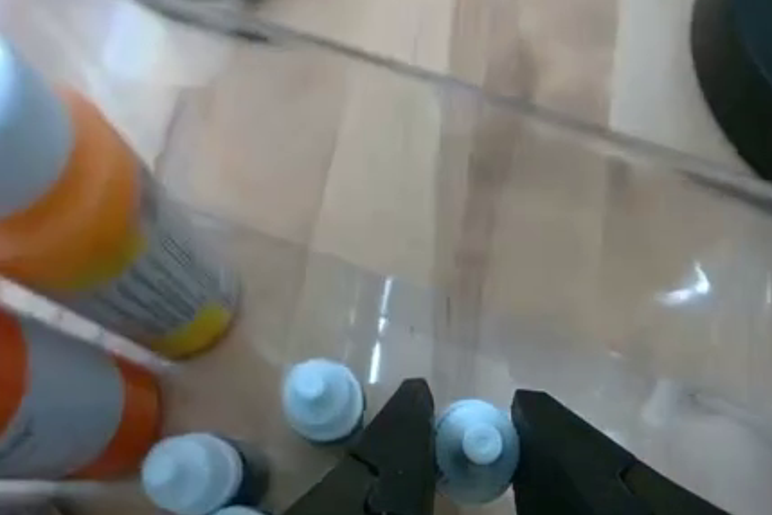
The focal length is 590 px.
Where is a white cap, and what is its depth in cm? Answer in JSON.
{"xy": [191, 467], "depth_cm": 11.8}
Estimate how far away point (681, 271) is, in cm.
17.9
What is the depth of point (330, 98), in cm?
19.7
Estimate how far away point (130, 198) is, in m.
0.107
